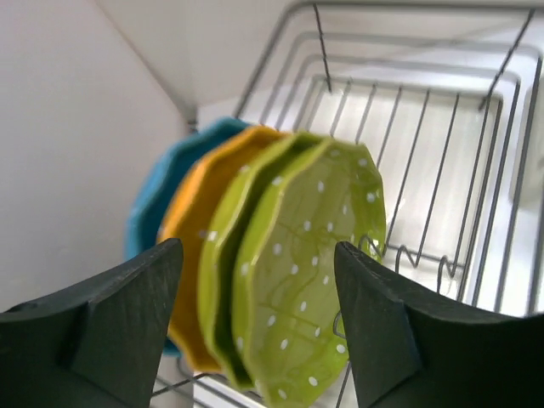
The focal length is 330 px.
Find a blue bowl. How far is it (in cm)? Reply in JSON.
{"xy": [153, 204], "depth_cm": 20.4}
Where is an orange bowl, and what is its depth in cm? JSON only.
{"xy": [197, 221], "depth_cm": 19.8}
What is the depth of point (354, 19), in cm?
36.7
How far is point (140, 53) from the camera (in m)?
0.42
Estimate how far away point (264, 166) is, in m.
0.19
